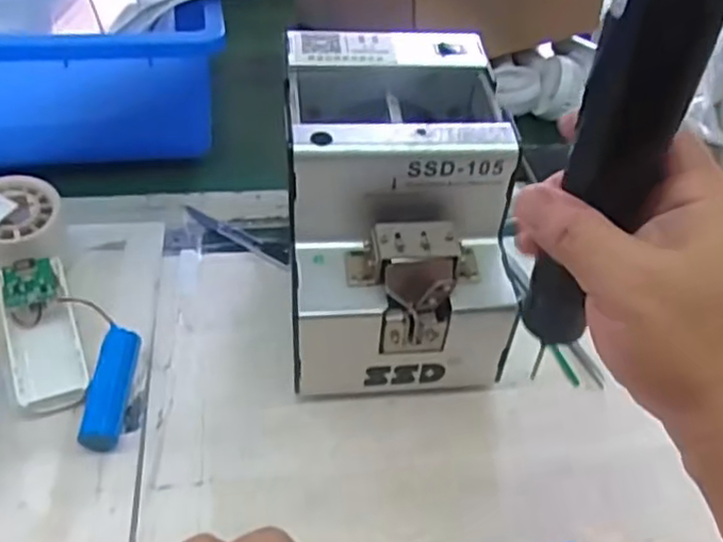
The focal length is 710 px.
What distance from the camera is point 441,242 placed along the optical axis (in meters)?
0.382

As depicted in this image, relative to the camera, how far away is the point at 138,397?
0.424 meters

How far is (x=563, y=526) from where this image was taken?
1.237 ft

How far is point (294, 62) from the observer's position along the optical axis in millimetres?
420

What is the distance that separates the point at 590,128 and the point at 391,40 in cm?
19.9

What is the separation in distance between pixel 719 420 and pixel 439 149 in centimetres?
19.0

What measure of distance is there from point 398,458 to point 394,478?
0.013m

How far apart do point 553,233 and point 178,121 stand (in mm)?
368

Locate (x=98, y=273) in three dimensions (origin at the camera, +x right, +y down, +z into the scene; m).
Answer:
(-0.179, 0.002, 0.493)

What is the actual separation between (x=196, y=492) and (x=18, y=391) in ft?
0.385

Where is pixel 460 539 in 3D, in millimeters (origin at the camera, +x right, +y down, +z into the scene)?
(53, 143, 372)

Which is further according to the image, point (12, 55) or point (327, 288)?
point (12, 55)

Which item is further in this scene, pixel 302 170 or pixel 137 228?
pixel 137 228

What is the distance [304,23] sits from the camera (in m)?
0.785

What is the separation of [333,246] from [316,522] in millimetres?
151

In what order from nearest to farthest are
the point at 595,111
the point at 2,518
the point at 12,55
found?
the point at 595,111
the point at 2,518
the point at 12,55

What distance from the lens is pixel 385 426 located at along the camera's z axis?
421mm

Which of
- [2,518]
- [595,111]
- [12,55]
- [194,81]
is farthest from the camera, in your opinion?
[194,81]

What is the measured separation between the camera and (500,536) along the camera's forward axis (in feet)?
1.219

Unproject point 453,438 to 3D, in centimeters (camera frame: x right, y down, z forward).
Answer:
(5.4, 9.9, 41.5)

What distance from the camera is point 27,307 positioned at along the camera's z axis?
1.464 feet

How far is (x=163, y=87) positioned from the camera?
0.532 metres

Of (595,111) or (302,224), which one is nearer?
(595,111)
